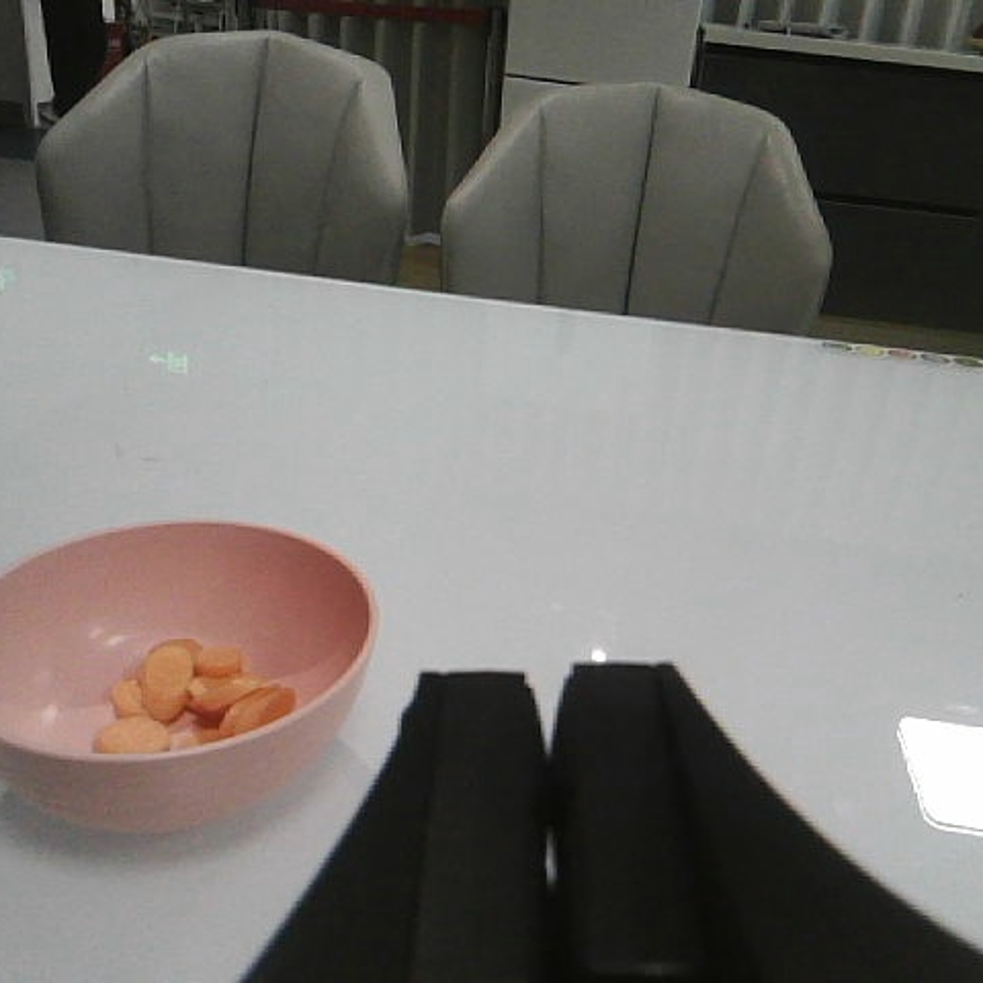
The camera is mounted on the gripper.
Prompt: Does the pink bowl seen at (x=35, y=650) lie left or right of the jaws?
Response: left

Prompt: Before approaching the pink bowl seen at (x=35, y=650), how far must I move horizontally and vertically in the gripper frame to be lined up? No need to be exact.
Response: 17 centimeters left / 11 centimeters down

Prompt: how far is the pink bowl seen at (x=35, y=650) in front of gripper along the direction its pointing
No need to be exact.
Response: approximately 20 centimeters

